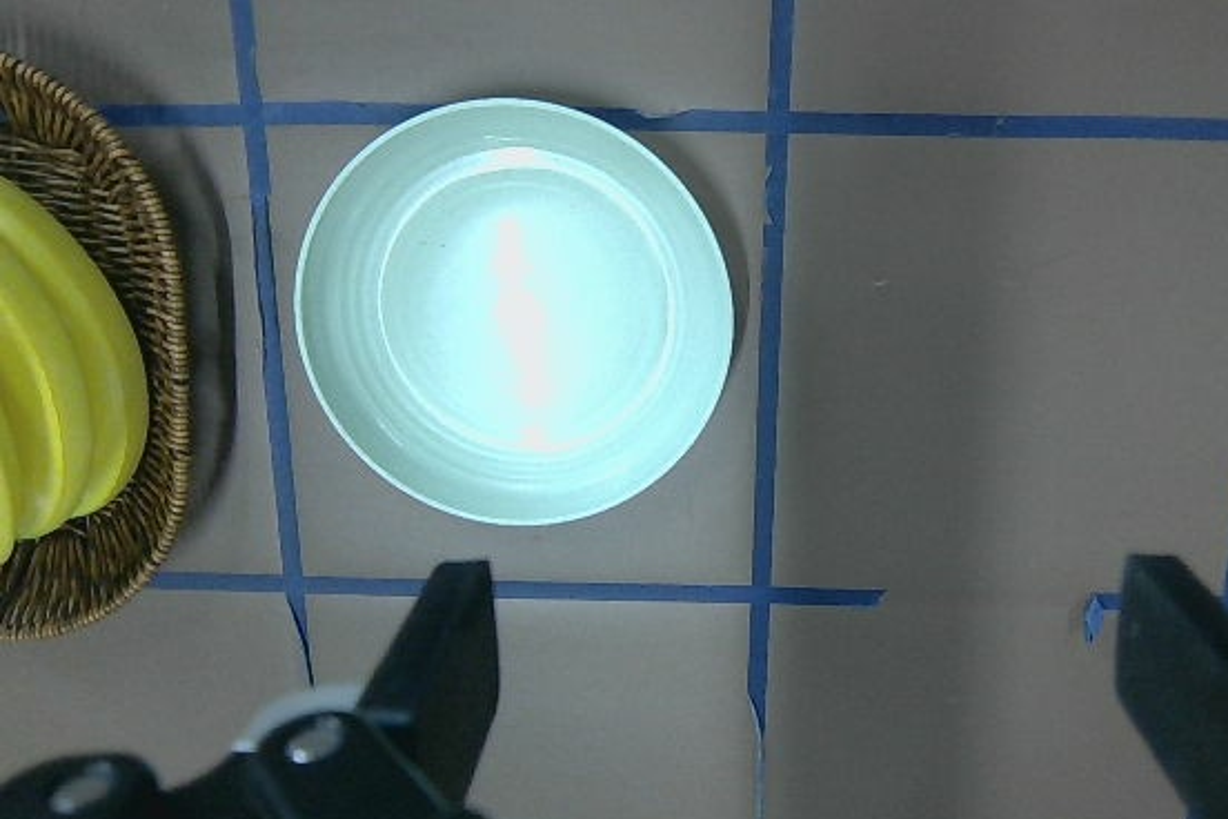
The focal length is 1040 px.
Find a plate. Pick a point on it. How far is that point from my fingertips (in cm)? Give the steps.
Where the fingertips would meet: pixel (804, 585), depth ≈ 15.9 cm
Plate: pixel (517, 292), depth ≈ 48.3 cm
Forward = object depth − fingertip depth = 48.3 − 15.9 = 32.4 cm
Right of the fingertips ≈ -11.0 cm
Down from the fingertips ≈ -5.7 cm
Total distance = √(forward² + right² + down²) = √(32.4² + (-11.0)² + (-5.7)²) = 34.7 cm
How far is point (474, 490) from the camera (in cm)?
49.9
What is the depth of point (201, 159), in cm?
47.5
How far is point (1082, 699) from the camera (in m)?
0.54
